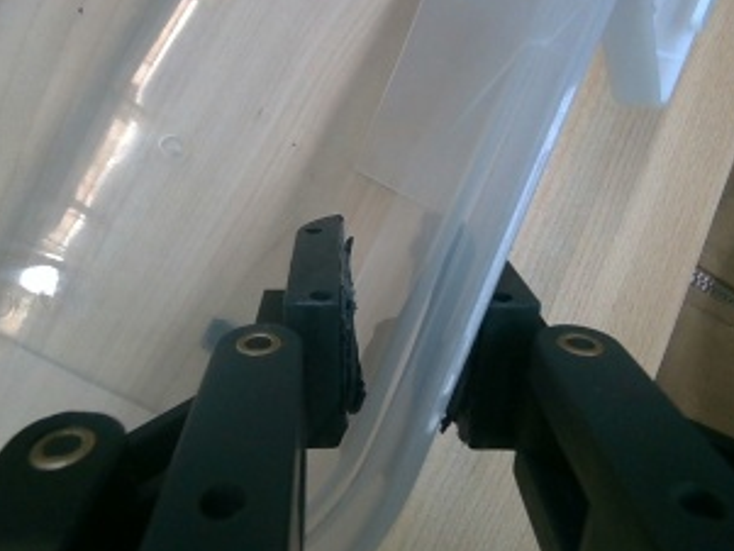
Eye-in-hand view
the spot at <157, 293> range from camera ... 157 millimetres
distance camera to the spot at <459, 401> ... 90 millimetres
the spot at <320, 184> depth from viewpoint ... 167 millimetres
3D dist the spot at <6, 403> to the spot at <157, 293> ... 52 millimetres
